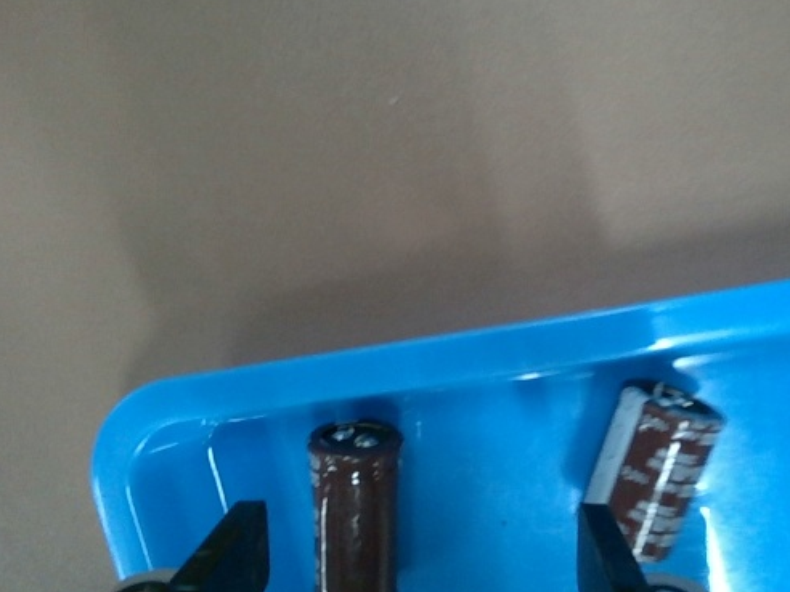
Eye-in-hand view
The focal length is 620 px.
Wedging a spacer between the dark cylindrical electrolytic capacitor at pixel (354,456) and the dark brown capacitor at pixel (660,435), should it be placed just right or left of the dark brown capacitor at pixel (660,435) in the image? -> Left.
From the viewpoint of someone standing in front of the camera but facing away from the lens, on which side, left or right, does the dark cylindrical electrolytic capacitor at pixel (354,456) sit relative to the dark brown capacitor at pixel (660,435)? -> Left.
